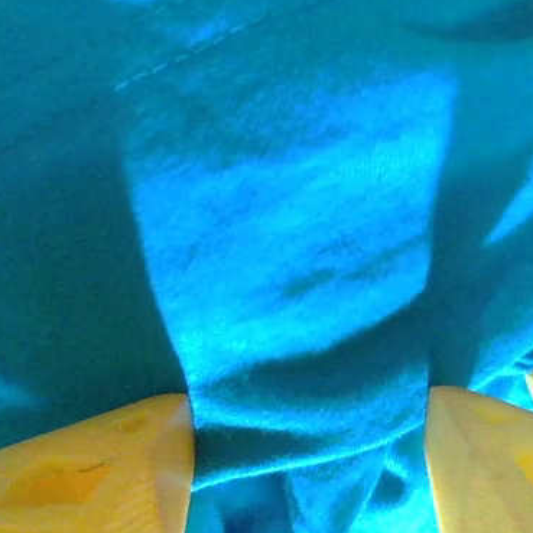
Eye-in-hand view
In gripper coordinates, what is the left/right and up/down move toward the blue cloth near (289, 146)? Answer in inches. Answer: left by 0.1 inches; up by 1.8 inches
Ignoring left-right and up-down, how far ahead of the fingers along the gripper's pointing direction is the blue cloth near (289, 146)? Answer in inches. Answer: 0.3 inches
